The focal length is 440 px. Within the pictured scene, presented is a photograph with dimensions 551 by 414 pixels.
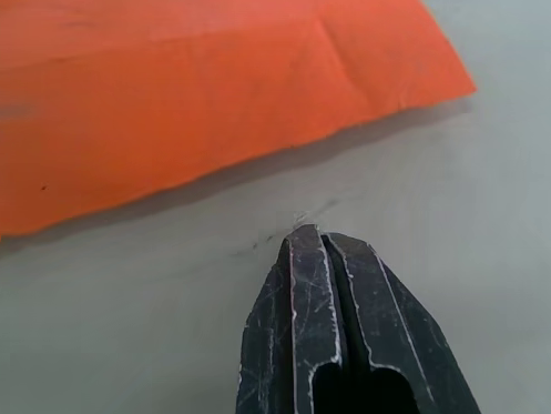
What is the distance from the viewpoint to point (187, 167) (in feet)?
0.356

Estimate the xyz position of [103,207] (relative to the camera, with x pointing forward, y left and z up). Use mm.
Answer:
(105, 41, 0)

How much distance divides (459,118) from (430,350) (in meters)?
0.090

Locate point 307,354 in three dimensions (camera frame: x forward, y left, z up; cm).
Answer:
(5.9, -0.4, -2.0)

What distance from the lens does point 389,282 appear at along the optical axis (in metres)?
0.072

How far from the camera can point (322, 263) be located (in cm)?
7.6

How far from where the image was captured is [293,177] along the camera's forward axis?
0.117 meters

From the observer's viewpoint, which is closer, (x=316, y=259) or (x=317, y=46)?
(x=316, y=259)

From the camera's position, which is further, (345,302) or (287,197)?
(287,197)

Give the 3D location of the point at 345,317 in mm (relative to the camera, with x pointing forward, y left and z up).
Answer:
(66, -11, -17)

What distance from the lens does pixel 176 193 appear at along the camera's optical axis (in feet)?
0.358

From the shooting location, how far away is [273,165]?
115mm

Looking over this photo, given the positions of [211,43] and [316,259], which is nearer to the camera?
[316,259]

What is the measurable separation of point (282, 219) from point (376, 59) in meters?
0.054

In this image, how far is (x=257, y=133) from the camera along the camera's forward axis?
0.113 metres

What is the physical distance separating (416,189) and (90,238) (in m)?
0.087

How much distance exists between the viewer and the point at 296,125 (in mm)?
115

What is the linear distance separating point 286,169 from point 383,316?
0.059m

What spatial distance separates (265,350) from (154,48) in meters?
0.088

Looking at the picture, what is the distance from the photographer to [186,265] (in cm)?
10.9

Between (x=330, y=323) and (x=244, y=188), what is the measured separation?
0.189ft
